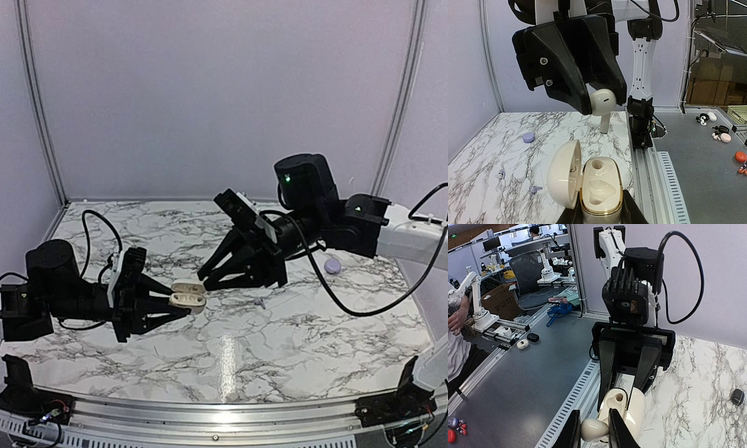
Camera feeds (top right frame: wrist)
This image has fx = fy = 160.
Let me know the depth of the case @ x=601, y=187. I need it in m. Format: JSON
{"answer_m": 0.08}

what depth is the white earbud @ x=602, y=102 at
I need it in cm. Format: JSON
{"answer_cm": 9}

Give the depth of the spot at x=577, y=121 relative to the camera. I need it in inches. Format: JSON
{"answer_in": 26}

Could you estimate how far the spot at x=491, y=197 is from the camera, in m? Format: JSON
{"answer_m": 0.33}

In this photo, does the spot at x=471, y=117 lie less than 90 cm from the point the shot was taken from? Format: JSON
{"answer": true}

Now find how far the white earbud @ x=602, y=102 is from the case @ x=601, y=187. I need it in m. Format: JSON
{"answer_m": 0.05}

